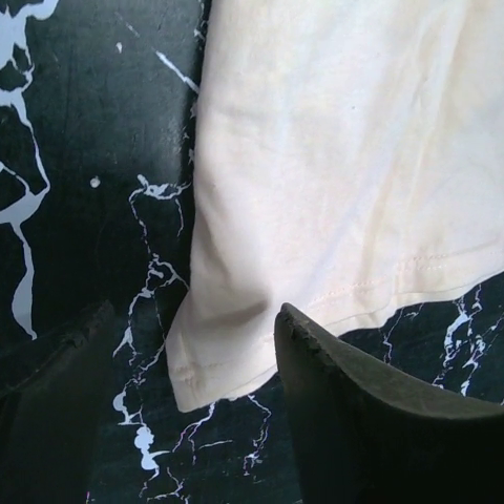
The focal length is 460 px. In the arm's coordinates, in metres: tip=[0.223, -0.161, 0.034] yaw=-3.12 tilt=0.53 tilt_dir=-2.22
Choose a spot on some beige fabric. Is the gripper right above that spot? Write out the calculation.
Beige fabric: pixel (398, 112)
Spot straight below the gripper: (174, 281)
Gap right in the image ≈ 0.081 m
Gap up in the image ≈ 0.057 m
Image right, in the arm's axes = (cos(yaw), sin(yaw)) = (cos(-3.12), sin(-3.12)) = (-1.000, -0.022)
Image up, in the arm's axes = (-sin(yaw), cos(yaw)) = (0.022, -1.000)
Move = gap right × image right + gap up × image up = 0.081 × (-1.000, -0.022) + 0.057 × (0.022, -1.000) = (-0.080, -0.059) m
Target = tip + move = (0.223, -0.161) + (-0.080, -0.059) = (0.143, -0.220) m
Distance to move = √((-0.080)² + (-0.059)²) = 0.099 m
Lined up (within 0.02 m)? 0.099 ≥ 0.02, so no
